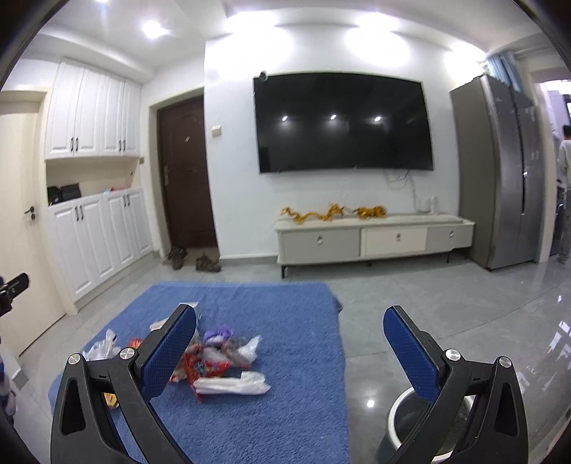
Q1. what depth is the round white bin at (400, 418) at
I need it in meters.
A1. Around 0.403m.

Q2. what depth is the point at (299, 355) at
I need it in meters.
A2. Around 0.370m.

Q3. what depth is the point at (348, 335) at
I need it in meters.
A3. Around 1.024m.

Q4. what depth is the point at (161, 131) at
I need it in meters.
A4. Around 2.276m.

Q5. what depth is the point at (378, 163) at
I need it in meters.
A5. Around 1.631m.

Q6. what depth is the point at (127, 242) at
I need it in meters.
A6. Around 2.008m.

